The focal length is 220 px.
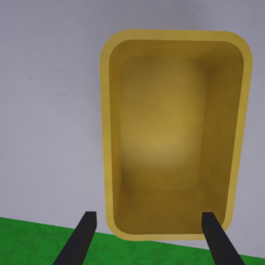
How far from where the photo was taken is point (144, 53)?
0.21 metres

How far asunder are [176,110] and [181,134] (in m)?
0.03

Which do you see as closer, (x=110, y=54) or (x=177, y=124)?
(x=110, y=54)

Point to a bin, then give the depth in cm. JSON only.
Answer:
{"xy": [172, 129], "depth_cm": 25.0}

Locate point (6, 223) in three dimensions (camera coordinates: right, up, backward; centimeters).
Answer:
(-68.9, -50.1, -119.5)

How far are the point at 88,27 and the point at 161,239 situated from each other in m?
0.22

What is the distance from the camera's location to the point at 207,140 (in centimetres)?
23.2

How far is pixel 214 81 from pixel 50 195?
0.24 m

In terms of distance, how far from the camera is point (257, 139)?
25.2 cm

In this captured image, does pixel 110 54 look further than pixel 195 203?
No

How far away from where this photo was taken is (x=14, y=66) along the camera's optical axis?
0.804ft

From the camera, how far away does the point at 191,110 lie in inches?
9.64

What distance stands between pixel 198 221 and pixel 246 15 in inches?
8.56

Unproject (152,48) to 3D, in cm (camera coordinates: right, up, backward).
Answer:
(1.8, 7.1, -18.7)

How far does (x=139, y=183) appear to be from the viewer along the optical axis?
26.5 centimetres

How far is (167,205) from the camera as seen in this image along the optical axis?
0.23 metres

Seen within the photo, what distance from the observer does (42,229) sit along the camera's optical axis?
119.6cm
